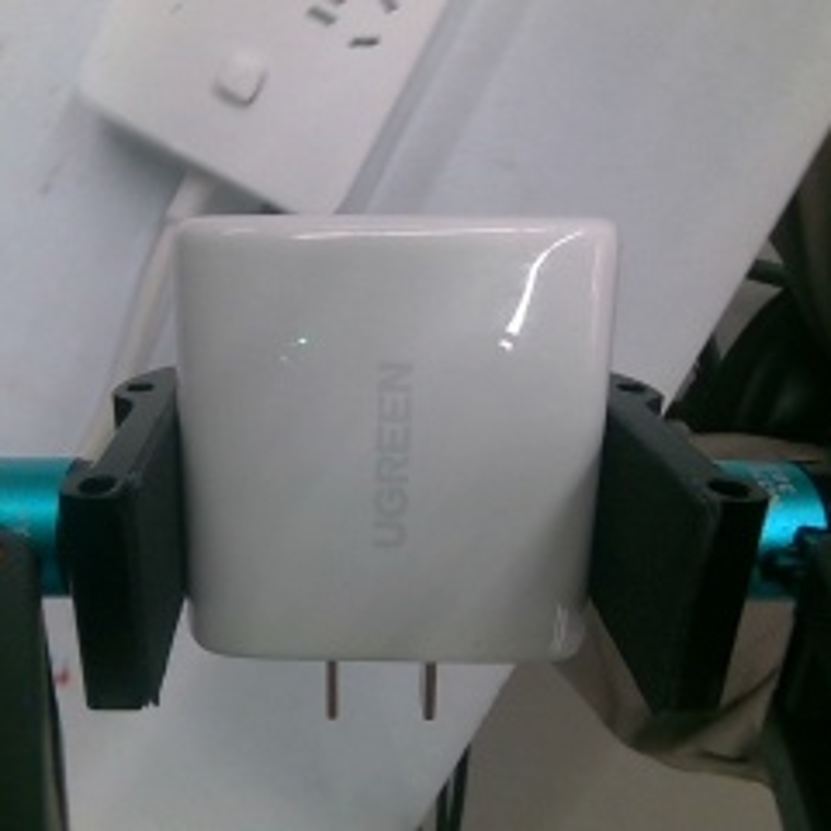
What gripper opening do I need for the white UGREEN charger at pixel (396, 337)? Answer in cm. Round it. Around 5 centimetres across.
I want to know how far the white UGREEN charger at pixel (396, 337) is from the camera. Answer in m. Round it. Somewhere near 0.09 metres.
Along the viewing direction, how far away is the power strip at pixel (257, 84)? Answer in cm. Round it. The camera is 21 centimetres from the power strip at pixel (257, 84).
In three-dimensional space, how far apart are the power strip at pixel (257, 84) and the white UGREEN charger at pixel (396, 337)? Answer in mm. 152 millimetres
